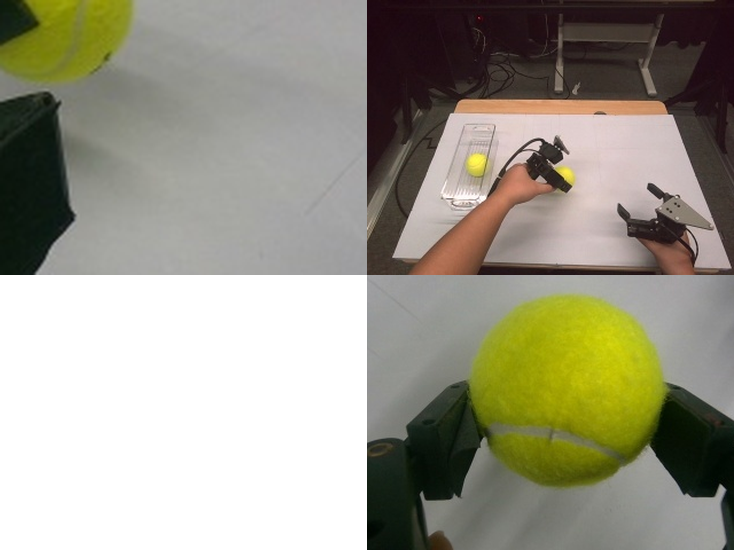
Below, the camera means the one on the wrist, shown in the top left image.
**Depth to point [235, 143], please.
[A] 264 millimeters [B] 542 millimeters**
A

**I need to know which is nearer the camera, point [192, 41] or point [286, 125].
[A] point [192, 41] [B] point [286, 125]**
B

**Depth estimate for point [325, 151], please.
[A] 474 millimeters [B] 253 millimeters [C] 135 millimeters [D] 887 millimeters**
B

**Tell me the distance from the camera to point [105, 88].
[A] 706 millimeters [B] 473 millimeters [C] 212 millimeters [D] 316 millimeters**
D

